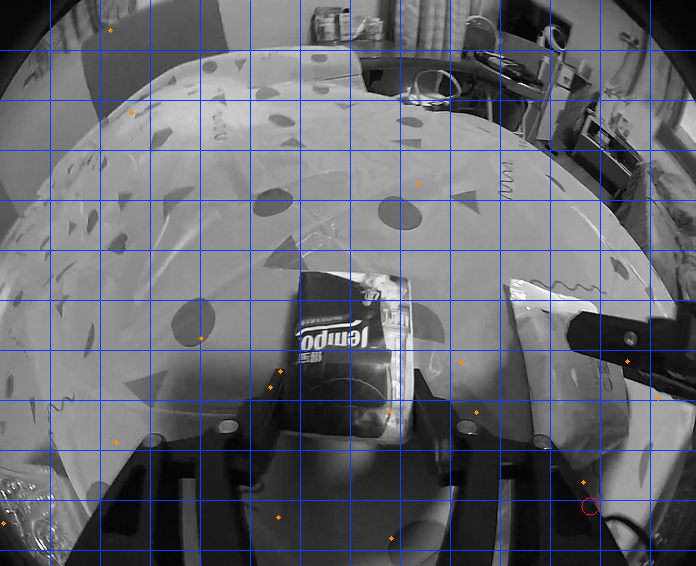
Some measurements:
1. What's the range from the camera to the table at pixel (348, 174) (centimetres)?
~20.1 centimeters.
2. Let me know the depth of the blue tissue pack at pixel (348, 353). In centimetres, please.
~10.5 centimeters.
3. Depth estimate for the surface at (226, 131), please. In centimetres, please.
~19.7 centimeters.
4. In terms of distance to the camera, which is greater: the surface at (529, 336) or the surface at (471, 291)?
The surface at (471, 291).
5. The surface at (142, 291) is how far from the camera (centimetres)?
~15.0 centimeters.
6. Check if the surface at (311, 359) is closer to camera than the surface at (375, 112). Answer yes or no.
Yes.
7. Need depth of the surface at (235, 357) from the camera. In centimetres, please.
~13.3 centimeters.
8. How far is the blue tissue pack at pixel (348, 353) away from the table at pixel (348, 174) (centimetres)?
~15.8 centimeters.
